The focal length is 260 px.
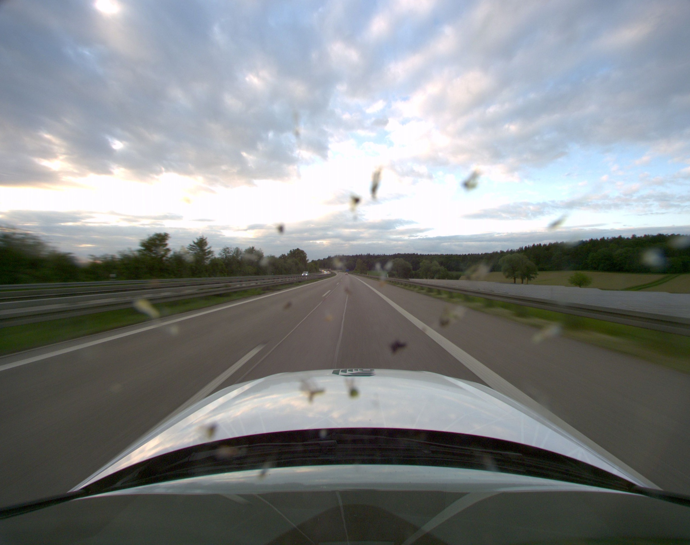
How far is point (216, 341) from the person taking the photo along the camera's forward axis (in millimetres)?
5771

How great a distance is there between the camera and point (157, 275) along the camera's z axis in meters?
36.1

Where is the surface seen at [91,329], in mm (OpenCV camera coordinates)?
(-6851, 1522, 6836)

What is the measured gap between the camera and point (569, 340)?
17.9 feet

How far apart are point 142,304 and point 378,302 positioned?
9580 millimetres

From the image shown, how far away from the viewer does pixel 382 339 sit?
5.71 m

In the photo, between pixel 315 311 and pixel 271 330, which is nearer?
pixel 271 330

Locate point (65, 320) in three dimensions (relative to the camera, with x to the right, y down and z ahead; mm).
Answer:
(-7978, 1357, 7241)

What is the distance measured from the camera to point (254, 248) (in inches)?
3054

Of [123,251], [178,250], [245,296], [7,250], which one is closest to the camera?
[245,296]

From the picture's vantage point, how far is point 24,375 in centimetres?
391

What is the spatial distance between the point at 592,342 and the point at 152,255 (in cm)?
4463

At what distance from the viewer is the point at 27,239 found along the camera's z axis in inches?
866

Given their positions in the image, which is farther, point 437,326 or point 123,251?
point 123,251

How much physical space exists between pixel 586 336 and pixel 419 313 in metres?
4.42

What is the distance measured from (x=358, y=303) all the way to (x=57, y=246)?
30.6m

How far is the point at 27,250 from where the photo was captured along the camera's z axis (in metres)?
21.9

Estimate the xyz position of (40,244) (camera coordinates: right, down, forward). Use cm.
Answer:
(-2754, -234, 2300)

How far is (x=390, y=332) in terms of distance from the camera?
642 centimetres

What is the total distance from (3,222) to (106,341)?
26781 millimetres

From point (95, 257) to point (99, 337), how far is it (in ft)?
100

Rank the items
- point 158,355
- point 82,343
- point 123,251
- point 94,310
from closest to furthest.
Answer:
point 158,355 → point 82,343 → point 94,310 → point 123,251

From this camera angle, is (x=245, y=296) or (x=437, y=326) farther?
(x=245, y=296)
